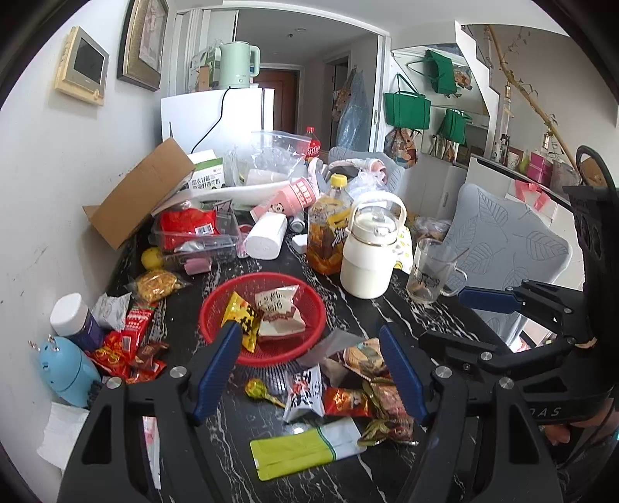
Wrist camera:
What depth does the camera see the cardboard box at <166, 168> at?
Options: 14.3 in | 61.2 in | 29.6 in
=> 14.3 in
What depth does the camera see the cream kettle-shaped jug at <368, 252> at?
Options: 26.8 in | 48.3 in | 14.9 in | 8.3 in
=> 14.9 in
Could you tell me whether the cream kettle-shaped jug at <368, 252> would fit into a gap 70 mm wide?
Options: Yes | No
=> No
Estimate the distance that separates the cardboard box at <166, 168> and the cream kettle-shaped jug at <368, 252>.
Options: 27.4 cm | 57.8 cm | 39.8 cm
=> 39.8 cm
